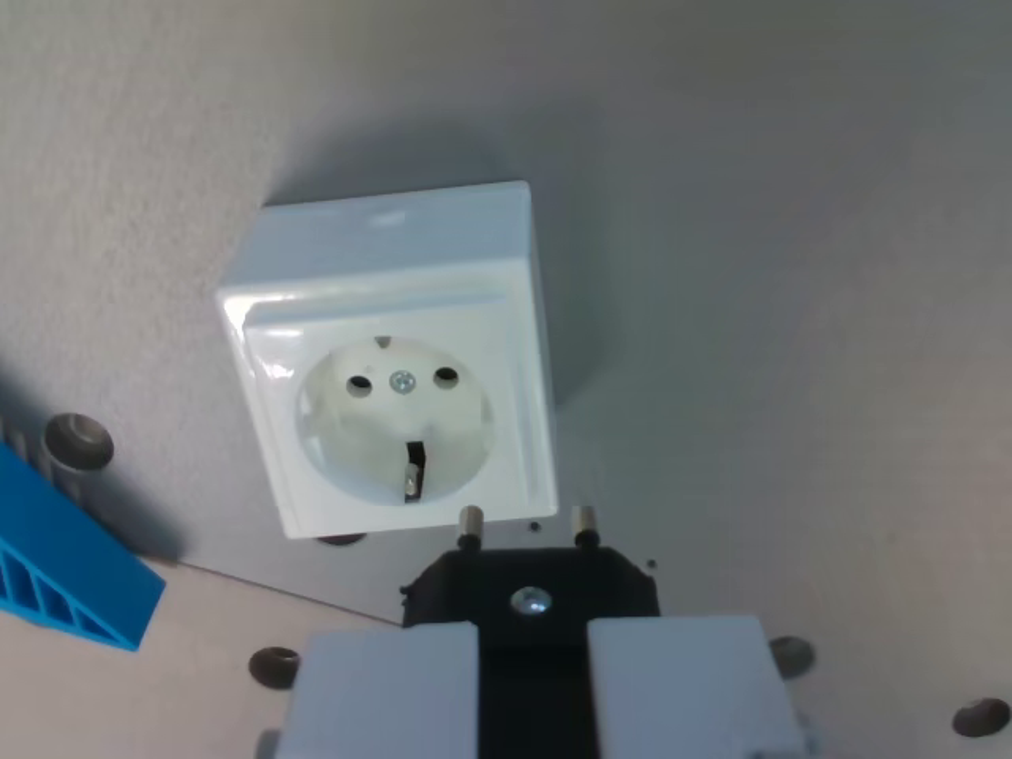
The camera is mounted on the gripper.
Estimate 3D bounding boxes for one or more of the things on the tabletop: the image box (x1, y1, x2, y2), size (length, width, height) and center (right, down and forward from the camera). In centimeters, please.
white power socket: [217, 182, 558, 538], [6.1, 6.0, 5.1], [-2.1, -0.7, 21.3] cm

